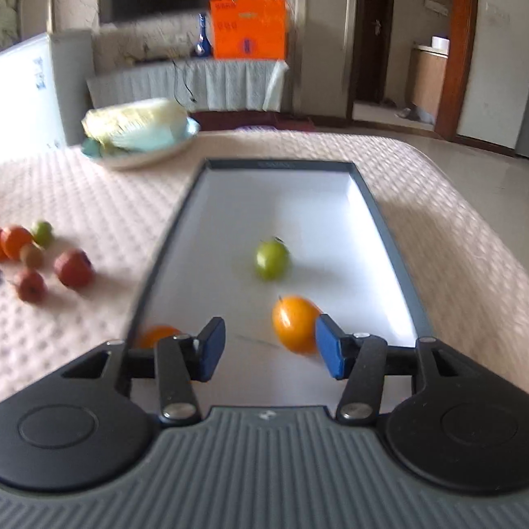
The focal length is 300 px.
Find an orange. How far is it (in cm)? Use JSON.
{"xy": [294, 315], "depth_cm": 17.1}
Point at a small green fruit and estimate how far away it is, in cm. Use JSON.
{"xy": [272, 259], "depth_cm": 22.6}
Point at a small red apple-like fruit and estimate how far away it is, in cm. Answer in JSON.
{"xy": [73, 267], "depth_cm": 21.4}
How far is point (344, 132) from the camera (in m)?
2.011
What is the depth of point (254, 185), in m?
0.337
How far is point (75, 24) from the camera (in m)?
1.403
